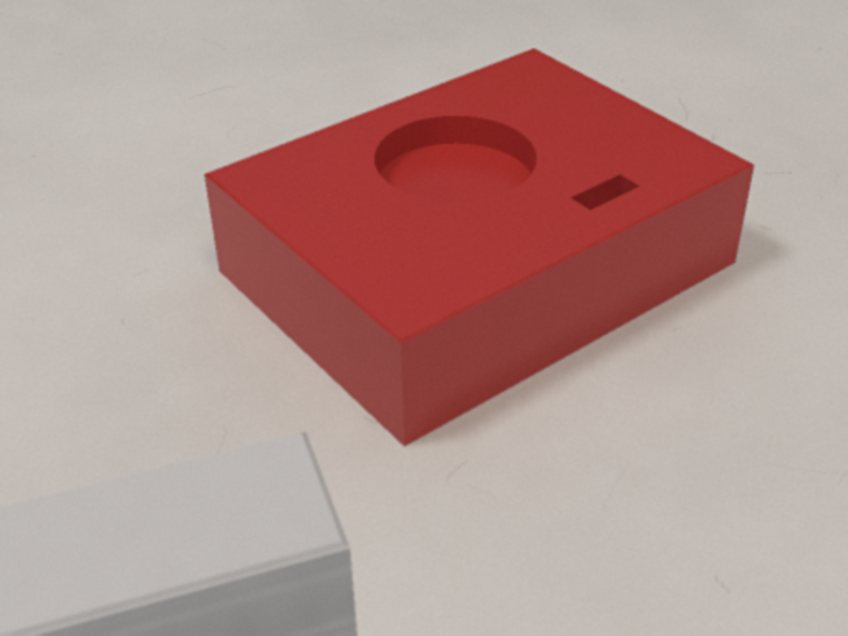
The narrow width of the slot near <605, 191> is 0.2 inches.
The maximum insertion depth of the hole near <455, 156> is 0.3 inches.
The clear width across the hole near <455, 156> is 1.4 inches.
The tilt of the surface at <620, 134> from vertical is 90°.
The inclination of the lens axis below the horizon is 39°.
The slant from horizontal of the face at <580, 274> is 90°.
